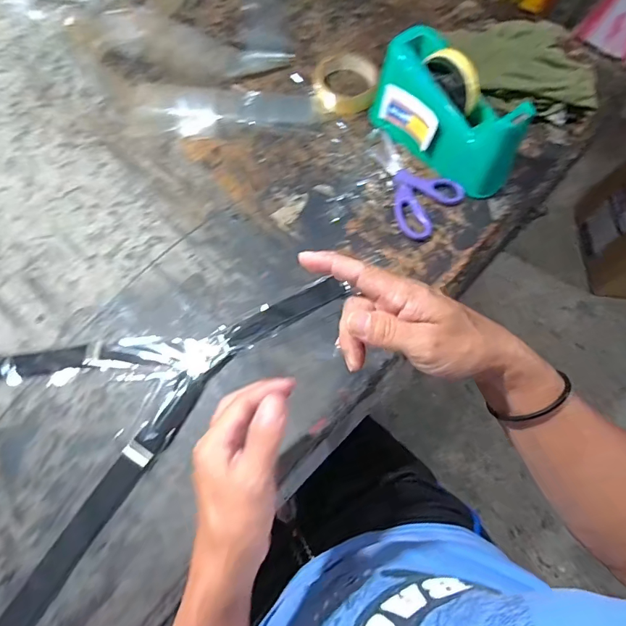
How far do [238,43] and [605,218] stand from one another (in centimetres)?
117.9

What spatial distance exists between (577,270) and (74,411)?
1.442m

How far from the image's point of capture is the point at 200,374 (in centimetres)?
43.0

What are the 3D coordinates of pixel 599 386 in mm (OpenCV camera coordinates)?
(882, 227, 1281)

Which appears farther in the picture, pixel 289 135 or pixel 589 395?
pixel 589 395

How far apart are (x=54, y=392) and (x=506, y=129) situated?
0.550 meters

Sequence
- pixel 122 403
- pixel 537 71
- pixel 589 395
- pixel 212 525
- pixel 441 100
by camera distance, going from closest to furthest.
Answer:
pixel 212 525, pixel 122 403, pixel 441 100, pixel 537 71, pixel 589 395

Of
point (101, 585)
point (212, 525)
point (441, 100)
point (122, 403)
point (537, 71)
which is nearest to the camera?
point (212, 525)

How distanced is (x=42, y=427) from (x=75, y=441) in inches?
1.50

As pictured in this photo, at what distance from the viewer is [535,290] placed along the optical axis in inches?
52.29

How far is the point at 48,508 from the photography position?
1.274ft

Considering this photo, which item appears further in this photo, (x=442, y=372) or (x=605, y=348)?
(x=605, y=348)

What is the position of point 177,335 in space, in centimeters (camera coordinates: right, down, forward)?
(-15.1, 2.5, 45.7)

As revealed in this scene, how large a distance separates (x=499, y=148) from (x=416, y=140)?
0.352 ft

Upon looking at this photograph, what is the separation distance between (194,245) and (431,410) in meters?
0.864

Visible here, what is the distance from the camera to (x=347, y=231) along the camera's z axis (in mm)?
509

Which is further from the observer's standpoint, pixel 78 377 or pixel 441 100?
pixel 441 100

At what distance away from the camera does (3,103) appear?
57.1 centimetres

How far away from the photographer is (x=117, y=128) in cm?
56.3

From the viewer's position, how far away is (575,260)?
133.2 centimetres

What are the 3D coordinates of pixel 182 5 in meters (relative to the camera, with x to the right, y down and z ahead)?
(-0.205, -0.483, 0.653)

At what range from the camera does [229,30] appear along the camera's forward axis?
64.0 cm

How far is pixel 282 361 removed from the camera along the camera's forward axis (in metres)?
0.450
